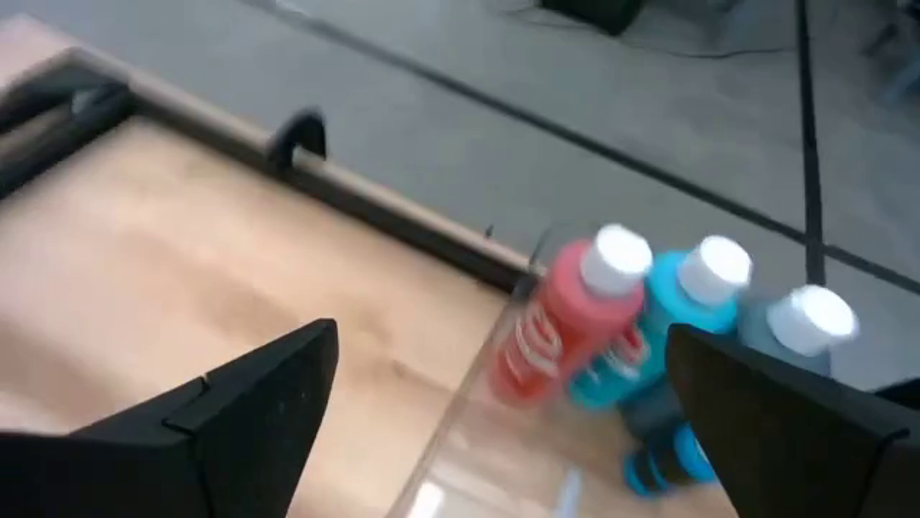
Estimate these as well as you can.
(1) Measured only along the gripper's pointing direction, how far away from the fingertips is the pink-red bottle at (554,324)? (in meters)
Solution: Around 0.126 meters forward.
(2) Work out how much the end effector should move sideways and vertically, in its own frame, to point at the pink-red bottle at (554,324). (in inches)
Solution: Go 1.6 inches to the right and 2.5 inches down.
